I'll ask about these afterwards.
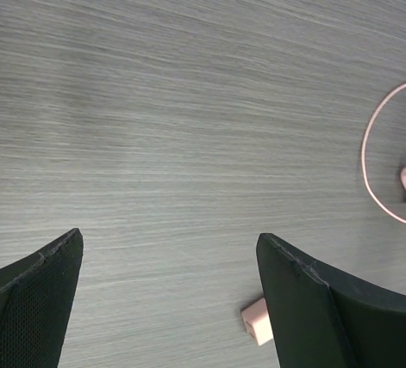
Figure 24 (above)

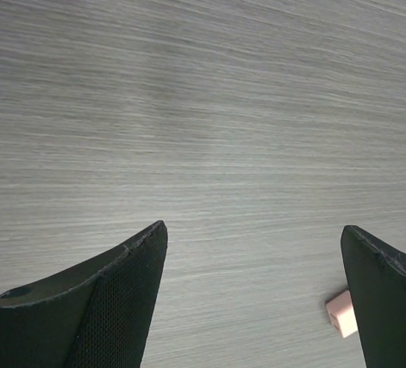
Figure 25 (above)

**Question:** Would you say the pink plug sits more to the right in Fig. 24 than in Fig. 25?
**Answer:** no

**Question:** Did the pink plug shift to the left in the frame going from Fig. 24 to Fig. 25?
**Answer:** no

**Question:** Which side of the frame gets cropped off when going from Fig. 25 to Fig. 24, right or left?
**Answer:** left

